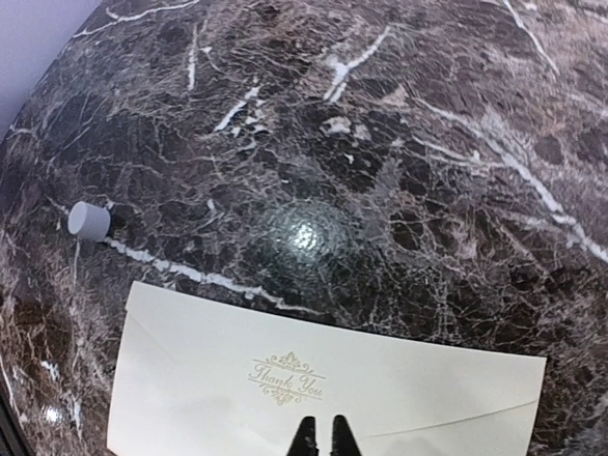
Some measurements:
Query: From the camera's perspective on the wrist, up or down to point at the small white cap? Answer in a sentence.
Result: It's up.
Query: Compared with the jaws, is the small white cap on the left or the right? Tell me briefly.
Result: left
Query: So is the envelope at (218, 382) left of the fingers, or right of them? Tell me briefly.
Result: Going by the photo, left.
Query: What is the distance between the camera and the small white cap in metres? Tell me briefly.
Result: Around 0.199 meters.
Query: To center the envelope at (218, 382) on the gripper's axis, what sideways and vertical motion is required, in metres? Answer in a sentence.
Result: The gripper should go 0.052 meters left and 0.042 meters down.
